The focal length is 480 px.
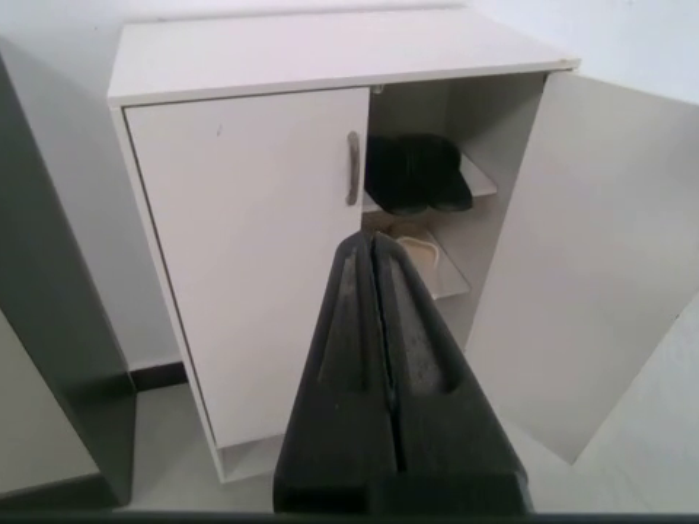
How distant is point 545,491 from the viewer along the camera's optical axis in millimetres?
849

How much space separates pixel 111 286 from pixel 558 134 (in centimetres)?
69.9

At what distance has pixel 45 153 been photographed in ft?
2.048

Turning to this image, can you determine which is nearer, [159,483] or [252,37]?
[252,37]

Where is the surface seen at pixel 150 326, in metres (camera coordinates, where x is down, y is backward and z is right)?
(0.119, -0.855, -0.364)

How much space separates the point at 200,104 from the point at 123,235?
405 millimetres

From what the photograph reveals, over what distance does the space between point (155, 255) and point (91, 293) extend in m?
0.350

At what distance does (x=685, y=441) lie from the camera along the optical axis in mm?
962

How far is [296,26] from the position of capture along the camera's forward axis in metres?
0.558

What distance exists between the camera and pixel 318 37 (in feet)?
1.716

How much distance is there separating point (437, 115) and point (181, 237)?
0.460 meters

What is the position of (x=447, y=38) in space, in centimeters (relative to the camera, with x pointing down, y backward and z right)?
(-25.1, -53.8, 11.0)

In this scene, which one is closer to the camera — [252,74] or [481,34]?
[252,74]

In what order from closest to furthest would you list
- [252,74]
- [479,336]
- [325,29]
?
1. [252,74]
2. [325,29]
3. [479,336]

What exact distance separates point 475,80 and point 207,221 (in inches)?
16.48

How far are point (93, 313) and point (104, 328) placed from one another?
0.050 m

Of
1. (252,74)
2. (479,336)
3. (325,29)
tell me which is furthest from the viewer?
(479,336)

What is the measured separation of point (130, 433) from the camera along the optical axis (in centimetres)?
83.8

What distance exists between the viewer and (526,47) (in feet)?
1.728

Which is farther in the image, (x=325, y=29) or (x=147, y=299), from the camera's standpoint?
(x=147, y=299)

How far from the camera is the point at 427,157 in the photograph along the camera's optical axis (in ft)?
2.129

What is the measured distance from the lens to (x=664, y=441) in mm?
957

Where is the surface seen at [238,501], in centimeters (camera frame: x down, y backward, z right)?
(40.7, -79.3, -18.9)
